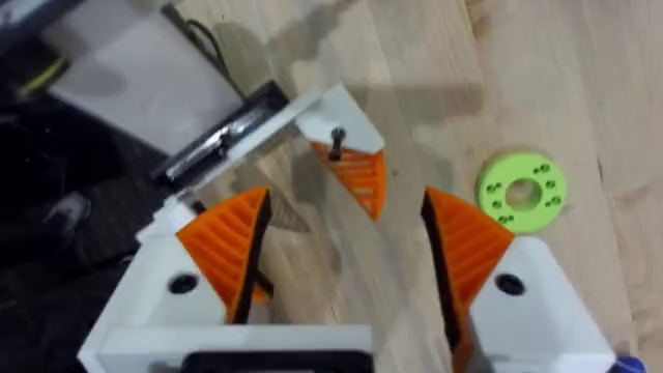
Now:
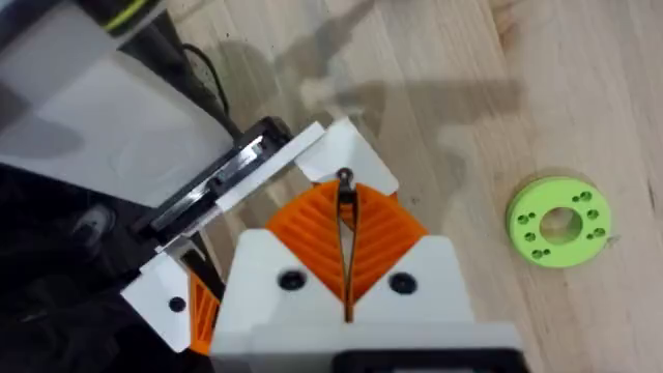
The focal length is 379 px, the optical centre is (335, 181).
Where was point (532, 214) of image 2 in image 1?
[499, 185]
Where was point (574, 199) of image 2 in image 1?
[535, 171]
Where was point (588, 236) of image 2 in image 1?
[547, 204]
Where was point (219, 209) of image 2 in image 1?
[226, 163]
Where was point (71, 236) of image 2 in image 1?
[46, 224]
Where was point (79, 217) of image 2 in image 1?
[52, 205]
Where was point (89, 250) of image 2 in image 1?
[63, 238]
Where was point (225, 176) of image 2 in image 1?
[235, 130]
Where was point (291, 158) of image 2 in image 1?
[292, 117]
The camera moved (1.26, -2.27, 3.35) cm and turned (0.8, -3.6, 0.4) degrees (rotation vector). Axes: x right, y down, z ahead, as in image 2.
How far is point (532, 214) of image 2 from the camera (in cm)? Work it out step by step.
Same point in image 1: (499, 185)
Lens distortion: small
Corrected for the turn = (499, 185) rotated by (-0.8, 3.6, -0.4) degrees = (528, 189)
Shift in y = 189 - 214 = -25 px
Pixels from centre = 189 - 181 = 8 px
Depth = (focal length * move down - pixels from centre * move ahead) / shift = (379 * (-2.27) - 8 * 3.35) / (-25) = (-860.33 - 26.8) / (-25) = -887.13 / (-25) = 35.5 cm
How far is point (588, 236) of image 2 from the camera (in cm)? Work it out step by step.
Same point in image 1: (547, 204)
Lens distortion: small
Corrected for the turn = (547, 204) rotated by (-0.8, 3.6, -0.4) degrees = (580, 209)
Shift in y = 209 - 236 = -27 px
Pixels from centre = 209 - 181 = 28 px
Depth = (focal length * move down - pixels from centre * move ahead) / shift = (379 * (-2.27) - 28 * 3.35) / (-27) = (-860.33 - 93.8) / (-27) = -954.13 / (-27) = 35.3 cm
